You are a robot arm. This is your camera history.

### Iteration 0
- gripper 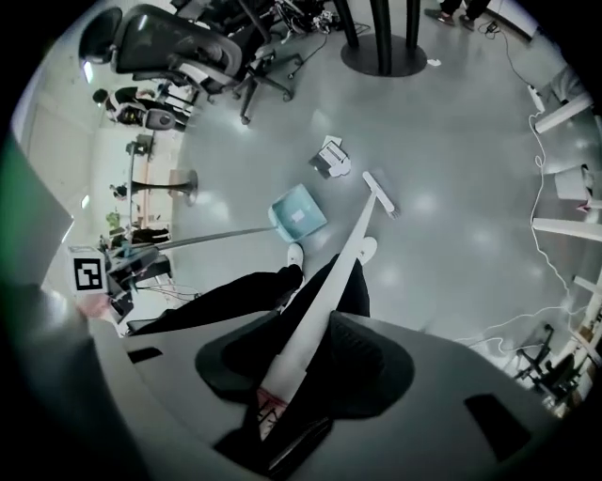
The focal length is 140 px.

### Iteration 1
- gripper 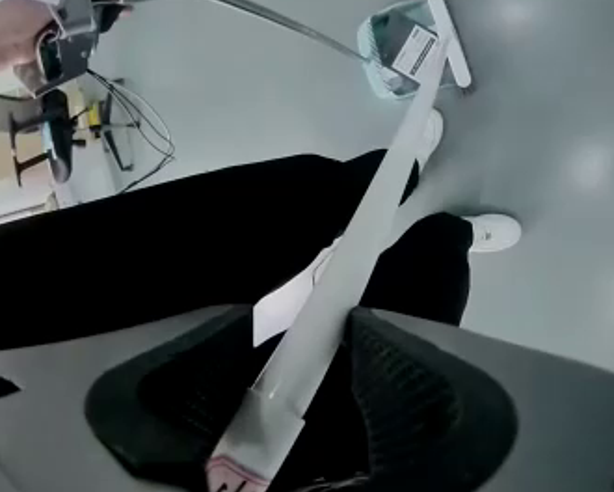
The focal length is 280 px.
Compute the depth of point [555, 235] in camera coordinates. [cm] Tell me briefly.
64.4 cm from the camera.
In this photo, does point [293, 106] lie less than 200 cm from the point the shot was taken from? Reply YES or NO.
YES.
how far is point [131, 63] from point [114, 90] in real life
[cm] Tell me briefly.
Straight line: 42.3 cm.
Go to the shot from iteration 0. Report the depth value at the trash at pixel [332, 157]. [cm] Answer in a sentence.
I'd say 72.1 cm.
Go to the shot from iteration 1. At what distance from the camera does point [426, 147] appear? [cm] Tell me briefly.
Approximately 71.3 cm.
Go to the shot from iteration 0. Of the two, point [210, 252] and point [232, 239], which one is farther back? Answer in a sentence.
Point [210, 252] is the more distant one.
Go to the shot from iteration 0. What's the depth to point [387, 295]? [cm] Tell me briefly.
Approximately 71.4 cm.
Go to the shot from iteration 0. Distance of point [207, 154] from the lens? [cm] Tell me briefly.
Roughly 125.0 cm.
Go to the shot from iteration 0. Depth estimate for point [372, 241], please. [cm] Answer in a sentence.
That's 67.8 cm.
